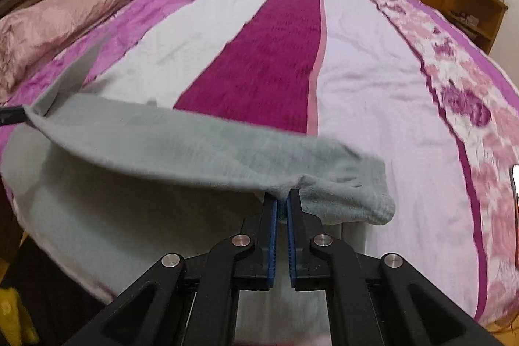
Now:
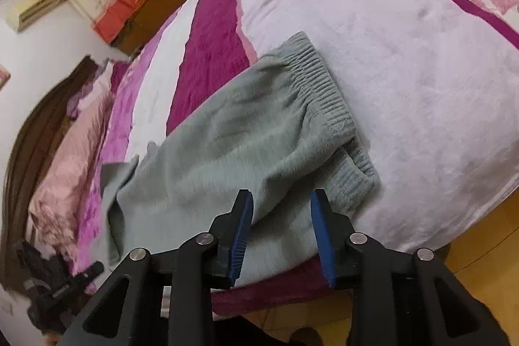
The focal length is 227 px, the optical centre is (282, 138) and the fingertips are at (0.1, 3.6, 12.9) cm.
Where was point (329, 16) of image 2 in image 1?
[397, 161]
